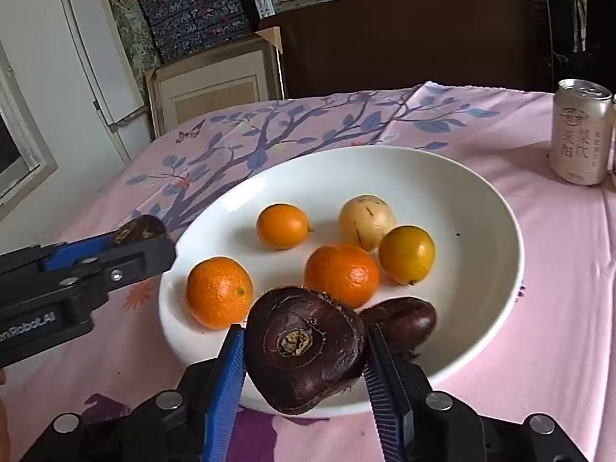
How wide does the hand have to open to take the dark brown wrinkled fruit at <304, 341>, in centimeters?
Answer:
~3.9 centimeters
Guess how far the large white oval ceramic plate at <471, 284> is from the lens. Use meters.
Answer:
~0.208 meters
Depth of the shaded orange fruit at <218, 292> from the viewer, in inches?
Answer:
~8.3 inches
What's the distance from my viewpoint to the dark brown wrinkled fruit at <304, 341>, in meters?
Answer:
~0.106 meters
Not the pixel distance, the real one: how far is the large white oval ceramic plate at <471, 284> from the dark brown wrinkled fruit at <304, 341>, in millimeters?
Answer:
~146 millimeters
